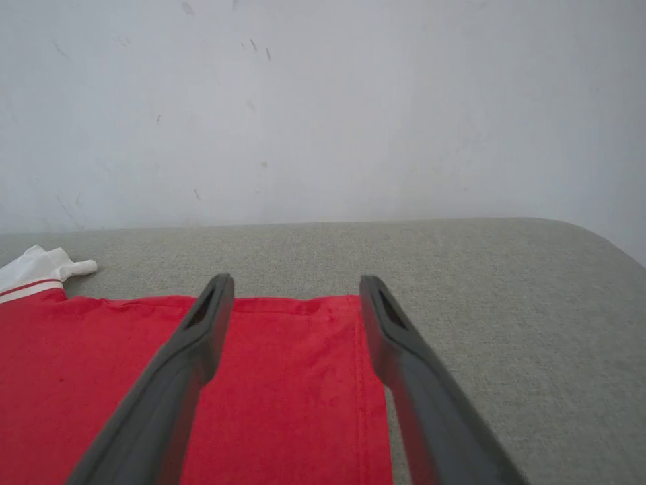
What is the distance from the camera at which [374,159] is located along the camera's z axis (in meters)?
0.520

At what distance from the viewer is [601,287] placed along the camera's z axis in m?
0.317

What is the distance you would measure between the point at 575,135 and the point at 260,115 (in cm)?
45.2

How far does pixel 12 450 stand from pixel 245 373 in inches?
5.84

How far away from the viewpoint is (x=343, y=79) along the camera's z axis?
0.455 metres

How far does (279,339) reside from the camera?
0.838ft

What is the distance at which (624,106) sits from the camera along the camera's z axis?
0.465 m

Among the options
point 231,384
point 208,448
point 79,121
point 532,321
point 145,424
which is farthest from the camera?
point 79,121

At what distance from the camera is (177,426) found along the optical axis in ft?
0.210

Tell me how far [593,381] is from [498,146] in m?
0.367

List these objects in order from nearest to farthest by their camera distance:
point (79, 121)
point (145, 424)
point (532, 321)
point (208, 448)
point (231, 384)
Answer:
1. point (145, 424)
2. point (208, 448)
3. point (231, 384)
4. point (532, 321)
5. point (79, 121)

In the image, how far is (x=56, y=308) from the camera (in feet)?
0.933

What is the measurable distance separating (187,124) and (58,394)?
401mm

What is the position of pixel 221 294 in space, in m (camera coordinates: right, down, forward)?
(-0.029, 0.015, 0.094)

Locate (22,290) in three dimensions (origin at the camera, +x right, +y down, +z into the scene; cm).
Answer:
(-29.4, 4.7, 29.8)

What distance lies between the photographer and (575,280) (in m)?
0.327

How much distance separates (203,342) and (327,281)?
24.5cm

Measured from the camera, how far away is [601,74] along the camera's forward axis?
17.50 inches

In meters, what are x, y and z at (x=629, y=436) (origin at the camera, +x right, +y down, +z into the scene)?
(0.180, 0.113, 0.198)

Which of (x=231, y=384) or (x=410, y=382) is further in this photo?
(x=231, y=384)

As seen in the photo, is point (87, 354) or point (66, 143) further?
point (66, 143)

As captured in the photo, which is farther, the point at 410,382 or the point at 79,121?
the point at 79,121

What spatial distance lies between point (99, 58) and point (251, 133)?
0.237m
